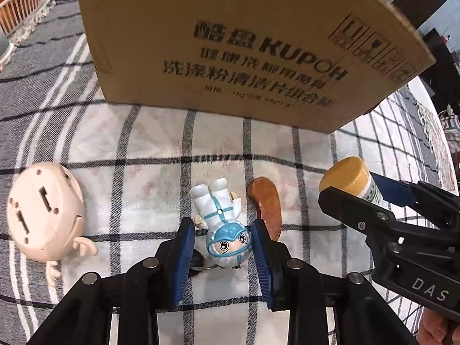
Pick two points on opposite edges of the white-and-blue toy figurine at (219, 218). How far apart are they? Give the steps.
Real size ≈ 4.9 cm
Edges: (210, 183), (232, 266)
Size in pixels = √((232 − 210)² + (266 − 183)²) = 86 px
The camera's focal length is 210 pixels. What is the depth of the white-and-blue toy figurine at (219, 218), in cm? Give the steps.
Distance = focal length × real size / size in pixels = 210 × 4.9 / 86 = 12.0 cm
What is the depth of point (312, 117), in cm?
17.9
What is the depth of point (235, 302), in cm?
14.1
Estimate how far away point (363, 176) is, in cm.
11.6
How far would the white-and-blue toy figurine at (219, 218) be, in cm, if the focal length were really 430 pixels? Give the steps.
Distance = focal length × real size / size in pixels = 430 × 4.9 / 86 = 24.5 cm
